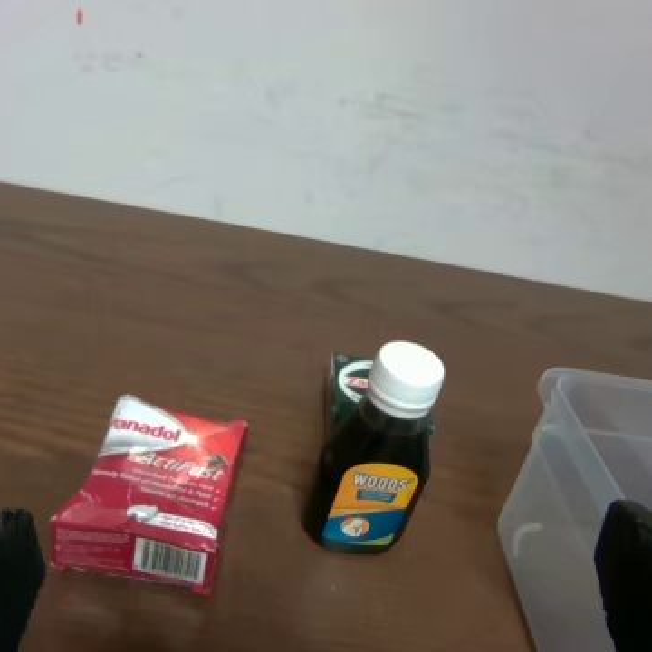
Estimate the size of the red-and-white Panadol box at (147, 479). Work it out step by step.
Real size ≈ 7.9 cm
Opposite edges: (127, 575), (163, 410)
Size in pixels = √((163 - 127)² + (575 - 410)²) = 169 px
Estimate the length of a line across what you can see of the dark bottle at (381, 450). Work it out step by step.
Real size ≈ 4.8 cm
Opposite edges: (333, 428), (428, 472)
Size in pixels = √((428 - 333)² + (472 - 428)²) = 105 px
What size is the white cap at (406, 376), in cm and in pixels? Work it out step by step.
Real size ≈ 3.2 cm
Opposite edges: (393, 416), (417, 345)
Size in pixels = √((417 - 393)² + (416 - 345)²) = 75 px
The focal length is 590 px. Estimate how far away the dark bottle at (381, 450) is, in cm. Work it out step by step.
Distance from the camera = focal length · real size / size in pixels = 590 · 4.8 / 105 = 27.0 cm
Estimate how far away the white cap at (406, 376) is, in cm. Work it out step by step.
Distance from the camera = focal length · real size / size in pixels = 590 · 3.2 / 75 = 25.2 cm
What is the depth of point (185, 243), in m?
0.552
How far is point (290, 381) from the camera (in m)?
0.406
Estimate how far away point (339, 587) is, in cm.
27.9
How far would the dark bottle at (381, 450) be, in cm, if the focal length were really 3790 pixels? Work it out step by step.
Distance from the camera = focal length · real size / size in pixels = 3790 · 4.8 / 105 = 173.3 cm
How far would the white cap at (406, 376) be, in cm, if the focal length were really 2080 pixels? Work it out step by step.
Distance from the camera = focal length · real size / size in pixels = 2080 · 3.2 / 75 = 88.7 cm
